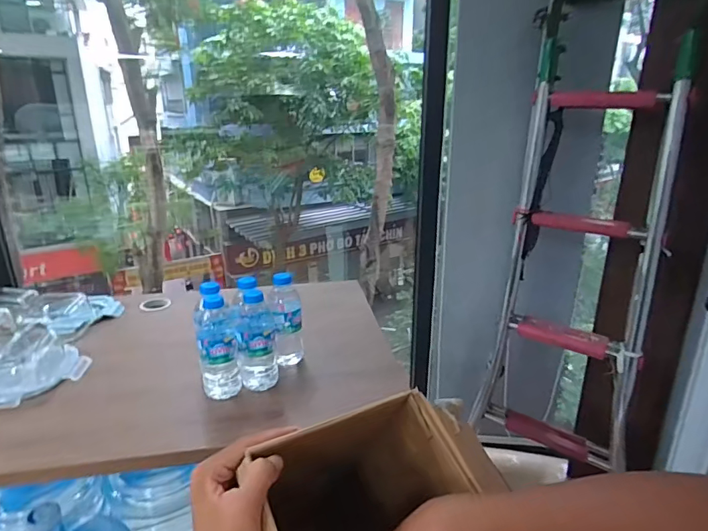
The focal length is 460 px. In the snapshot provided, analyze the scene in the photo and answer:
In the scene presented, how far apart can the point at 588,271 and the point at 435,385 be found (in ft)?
1.879

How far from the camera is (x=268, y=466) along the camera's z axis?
1.156 ft

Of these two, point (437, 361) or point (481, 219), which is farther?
point (437, 361)

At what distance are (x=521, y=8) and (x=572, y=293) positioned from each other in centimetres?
79.9

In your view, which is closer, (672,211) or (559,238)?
(672,211)

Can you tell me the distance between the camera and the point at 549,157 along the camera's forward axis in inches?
44.56

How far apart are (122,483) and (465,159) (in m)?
1.159

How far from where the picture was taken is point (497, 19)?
3.569ft

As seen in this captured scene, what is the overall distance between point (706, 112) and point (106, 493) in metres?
1.573

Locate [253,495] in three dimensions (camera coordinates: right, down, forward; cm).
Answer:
(-7.5, 17.1, 34.5)

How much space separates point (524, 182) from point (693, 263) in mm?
388

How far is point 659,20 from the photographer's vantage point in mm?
976

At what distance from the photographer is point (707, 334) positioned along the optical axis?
0.654m

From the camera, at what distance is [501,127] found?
1.133 meters

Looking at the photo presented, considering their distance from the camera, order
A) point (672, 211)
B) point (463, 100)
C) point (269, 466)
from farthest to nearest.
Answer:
point (463, 100) → point (672, 211) → point (269, 466)

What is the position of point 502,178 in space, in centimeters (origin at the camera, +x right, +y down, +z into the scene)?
(37.1, -21.7, 115.4)

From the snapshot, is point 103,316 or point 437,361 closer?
point 103,316

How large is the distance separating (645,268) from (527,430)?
0.519 m

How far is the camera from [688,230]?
0.960 meters

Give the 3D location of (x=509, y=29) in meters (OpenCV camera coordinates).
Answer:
(0.359, -0.547, 1.071)

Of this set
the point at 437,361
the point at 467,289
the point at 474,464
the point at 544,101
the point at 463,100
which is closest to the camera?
the point at 474,464

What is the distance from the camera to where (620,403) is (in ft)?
3.599

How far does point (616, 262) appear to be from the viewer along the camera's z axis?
114.2cm
